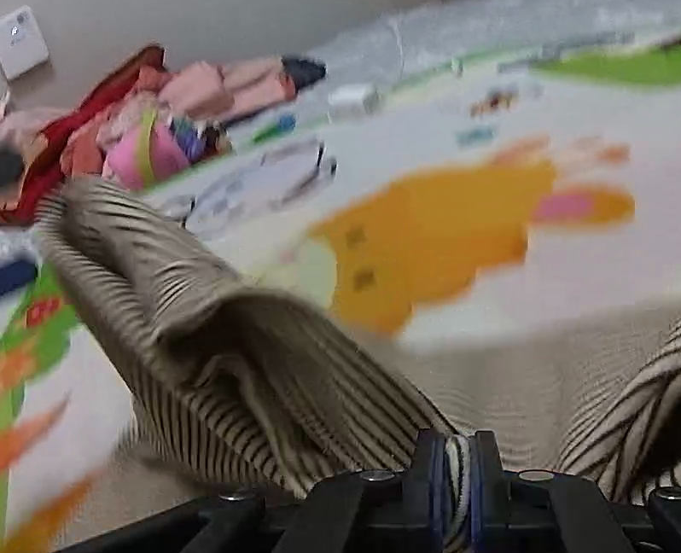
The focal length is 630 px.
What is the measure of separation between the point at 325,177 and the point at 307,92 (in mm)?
587

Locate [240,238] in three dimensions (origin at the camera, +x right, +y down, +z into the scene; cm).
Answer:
(-8.6, -3.2, 54.0)

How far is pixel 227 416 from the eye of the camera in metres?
0.162

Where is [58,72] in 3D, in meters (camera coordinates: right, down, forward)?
(-0.743, -0.519, 1.473)

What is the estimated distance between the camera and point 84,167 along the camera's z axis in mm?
1028

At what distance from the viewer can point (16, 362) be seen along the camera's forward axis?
51.5 centimetres

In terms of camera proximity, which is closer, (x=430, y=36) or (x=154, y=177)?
(x=154, y=177)

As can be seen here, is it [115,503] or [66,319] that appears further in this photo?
[66,319]

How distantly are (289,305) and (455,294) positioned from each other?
0.196 metres

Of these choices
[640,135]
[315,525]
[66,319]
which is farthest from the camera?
[66,319]

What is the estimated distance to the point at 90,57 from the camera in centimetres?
150.7

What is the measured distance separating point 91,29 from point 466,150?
135.6 cm

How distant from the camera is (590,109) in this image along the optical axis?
49.7cm

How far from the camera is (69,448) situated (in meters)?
0.354

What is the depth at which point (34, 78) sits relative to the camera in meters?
1.441

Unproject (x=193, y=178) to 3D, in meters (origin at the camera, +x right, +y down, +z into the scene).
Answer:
(-0.180, -0.117, 0.752)

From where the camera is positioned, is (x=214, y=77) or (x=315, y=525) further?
(x=214, y=77)

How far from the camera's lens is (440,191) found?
0.440 metres

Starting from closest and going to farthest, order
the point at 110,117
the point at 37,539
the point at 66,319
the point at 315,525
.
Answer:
the point at 315,525 → the point at 37,539 → the point at 66,319 → the point at 110,117

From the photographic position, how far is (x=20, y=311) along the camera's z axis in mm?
630

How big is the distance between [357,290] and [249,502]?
29.4 centimetres

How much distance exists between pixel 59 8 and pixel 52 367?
1.331 metres

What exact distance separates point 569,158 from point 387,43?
954 millimetres
